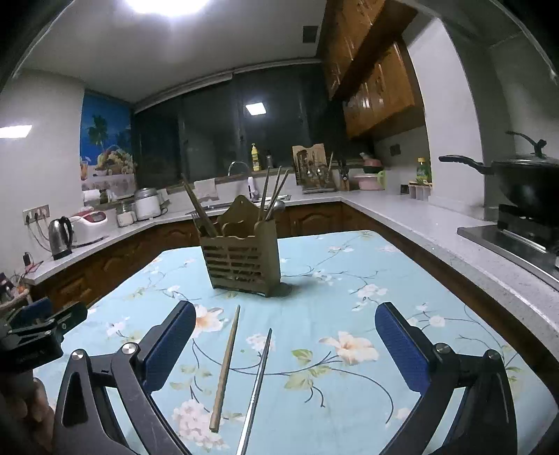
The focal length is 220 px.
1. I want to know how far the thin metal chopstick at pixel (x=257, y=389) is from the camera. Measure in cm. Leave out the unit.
19
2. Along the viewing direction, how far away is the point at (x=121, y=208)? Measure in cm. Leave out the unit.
156
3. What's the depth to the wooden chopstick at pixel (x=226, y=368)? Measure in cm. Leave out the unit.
23
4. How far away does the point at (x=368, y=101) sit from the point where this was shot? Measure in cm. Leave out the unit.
117
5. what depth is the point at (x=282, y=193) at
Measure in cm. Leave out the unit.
192
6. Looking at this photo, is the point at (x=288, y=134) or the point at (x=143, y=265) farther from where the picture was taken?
point at (x=288, y=134)
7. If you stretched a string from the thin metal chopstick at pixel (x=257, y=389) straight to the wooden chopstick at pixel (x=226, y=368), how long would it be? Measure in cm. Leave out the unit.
5
